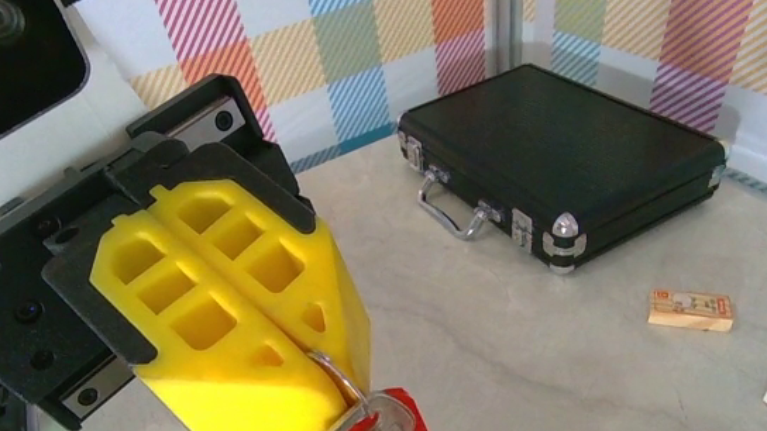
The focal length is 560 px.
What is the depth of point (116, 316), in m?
0.110
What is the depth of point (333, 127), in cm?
79.0
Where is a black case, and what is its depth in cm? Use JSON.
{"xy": [574, 169], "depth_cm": 52.0}
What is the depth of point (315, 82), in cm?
73.9
